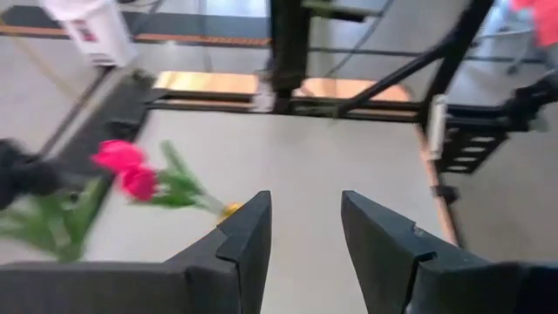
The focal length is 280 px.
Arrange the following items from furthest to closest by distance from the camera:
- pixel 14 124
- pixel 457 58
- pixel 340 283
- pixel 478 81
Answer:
1. pixel 478 81
2. pixel 14 124
3. pixel 457 58
4. pixel 340 283

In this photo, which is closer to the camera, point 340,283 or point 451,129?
point 340,283

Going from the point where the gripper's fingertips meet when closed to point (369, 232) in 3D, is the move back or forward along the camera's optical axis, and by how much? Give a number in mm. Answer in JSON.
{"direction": "back", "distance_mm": 29}

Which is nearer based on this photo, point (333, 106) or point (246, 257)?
point (246, 257)

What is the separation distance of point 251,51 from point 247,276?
2.616 m

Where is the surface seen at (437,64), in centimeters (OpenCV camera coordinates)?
(35.1, -21.4, 63.2)

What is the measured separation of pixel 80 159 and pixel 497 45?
3175mm

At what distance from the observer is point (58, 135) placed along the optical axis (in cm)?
189.2

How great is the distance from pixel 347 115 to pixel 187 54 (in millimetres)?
2125

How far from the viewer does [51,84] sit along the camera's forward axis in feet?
7.283

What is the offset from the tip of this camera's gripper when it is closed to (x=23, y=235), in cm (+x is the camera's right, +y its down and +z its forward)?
(-28.6, 6.1, 18.9)

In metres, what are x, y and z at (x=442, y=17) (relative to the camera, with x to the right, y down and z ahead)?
(1.574, -1.388, 2.735)

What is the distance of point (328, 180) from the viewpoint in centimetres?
62.5

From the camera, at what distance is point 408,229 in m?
0.073

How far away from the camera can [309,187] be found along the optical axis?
61.5 centimetres

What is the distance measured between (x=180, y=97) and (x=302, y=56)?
36.4 cm

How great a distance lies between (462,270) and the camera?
0.047 m

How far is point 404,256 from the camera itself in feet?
0.207

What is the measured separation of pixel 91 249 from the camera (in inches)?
20.87

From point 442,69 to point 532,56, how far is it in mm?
2600

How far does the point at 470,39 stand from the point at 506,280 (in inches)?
25.88

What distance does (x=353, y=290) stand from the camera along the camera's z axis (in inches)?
19.25

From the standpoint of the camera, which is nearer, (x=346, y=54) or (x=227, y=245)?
(x=227, y=245)

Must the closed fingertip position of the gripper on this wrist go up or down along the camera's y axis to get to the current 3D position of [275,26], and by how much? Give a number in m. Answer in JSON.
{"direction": "up", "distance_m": 0.287}

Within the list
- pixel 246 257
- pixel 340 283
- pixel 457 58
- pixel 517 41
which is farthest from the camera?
pixel 517 41

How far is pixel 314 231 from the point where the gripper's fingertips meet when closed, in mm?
464

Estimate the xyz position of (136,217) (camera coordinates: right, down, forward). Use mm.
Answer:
(-294, 117, 570)
